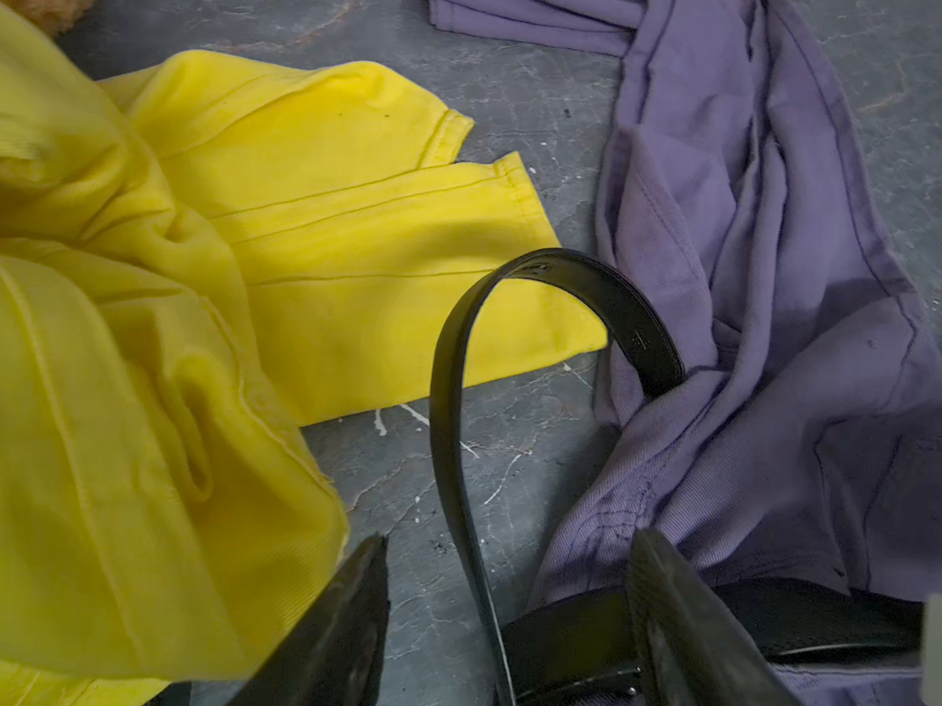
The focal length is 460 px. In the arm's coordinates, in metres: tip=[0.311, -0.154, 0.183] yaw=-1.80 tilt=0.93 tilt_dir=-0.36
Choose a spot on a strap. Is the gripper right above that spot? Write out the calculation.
Strap: pixel (578, 284)
Spot straight below the gripper: (456, 551)
Offset right in the picture: about 0.065 m
Offset up in the picture: about 0.138 m
Picture right, in the arm's axes = (cos(yaw), sin(yaw)) = (cos(-1.80), sin(-1.80)) = (-0.227, -0.974)
Picture up, in the arm's axes = (-sin(yaw), cos(yaw)) = (0.974, -0.227)
Move = offset right * picture right + offset up * picture up = 0.065 * (-0.227, -0.974) + 0.138 * (0.974, -0.227) = (0.120, -0.095) m
Goal = tip + move = (0.311, -0.154) + (0.120, -0.095) = (0.431, -0.249) m
Distance to move = sqrt(0.120^2 + (-0.095)^2) = 0.153 m
Lined up (within 0.02 m)? 0.153 >= 0.02, so no
